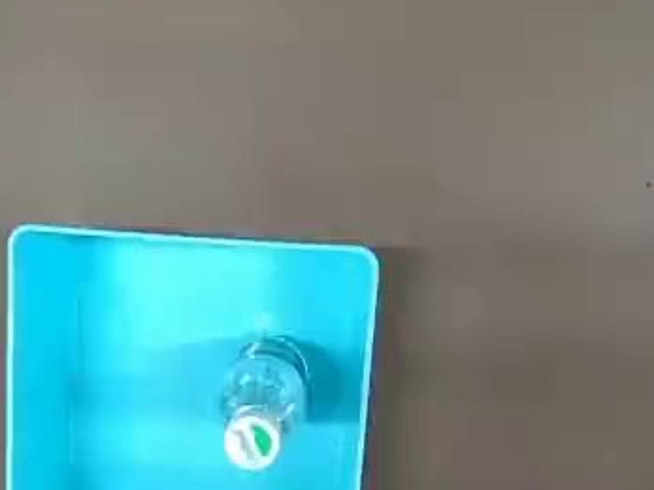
How far does the spot at pixel <362, 130> lie from the point of view of this shot, in centimeters? Answer in JSON.
Answer: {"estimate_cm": 56.5}
I'd like to know the distance between the spot at pixel <502, 336> and the spot at pixel <294, 227>. Report lengths in centimeters. Answer in JSON.
Answer: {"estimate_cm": 18.5}
The spot at pixel <300, 302> — depth, in centimeters? Answer in JSON.
Answer: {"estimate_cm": 57.6}
What's the range from the camera to the spot at pixel <649, 142>, in centimeters? Answer in JSON.
Answer: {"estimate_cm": 56.6}
distance from camera to the spot at pixel <166, 360>, in centimeters? Answer in JSON.
Answer: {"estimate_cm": 58.0}
What's the distance from my viewpoint to the spot at pixel <115, 8>, in centimeters? Answer in JSON.
Answer: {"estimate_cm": 55.9}
What is the distance between the camera and the spot at pixel <502, 336>, in centimeters? Answer in JSON.
Answer: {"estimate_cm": 57.7}
